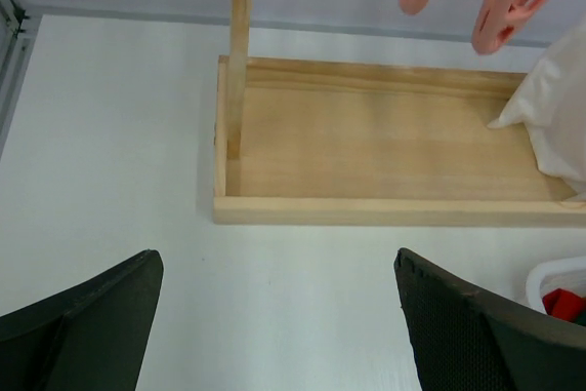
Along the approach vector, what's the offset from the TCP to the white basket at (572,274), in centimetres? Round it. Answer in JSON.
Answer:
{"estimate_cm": 14}
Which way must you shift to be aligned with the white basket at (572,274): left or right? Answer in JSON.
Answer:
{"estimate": "right"}
